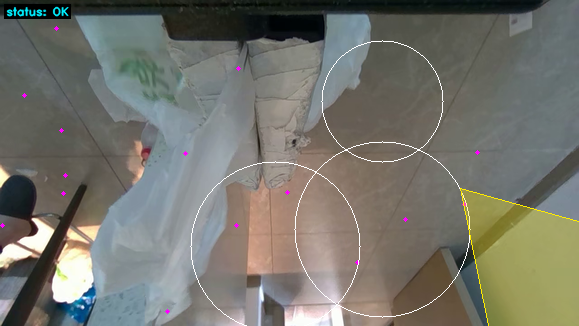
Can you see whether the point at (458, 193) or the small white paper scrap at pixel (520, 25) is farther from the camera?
the point at (458, 193)
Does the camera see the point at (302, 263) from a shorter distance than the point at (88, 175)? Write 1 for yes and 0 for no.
0
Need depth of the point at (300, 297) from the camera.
7.6 feet
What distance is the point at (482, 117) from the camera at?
3.3 feet
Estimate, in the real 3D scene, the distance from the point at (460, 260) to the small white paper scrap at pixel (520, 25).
5.1 feet
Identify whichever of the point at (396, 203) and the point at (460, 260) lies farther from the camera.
the point at (460, 260)
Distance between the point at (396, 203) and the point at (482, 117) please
1.8 feet
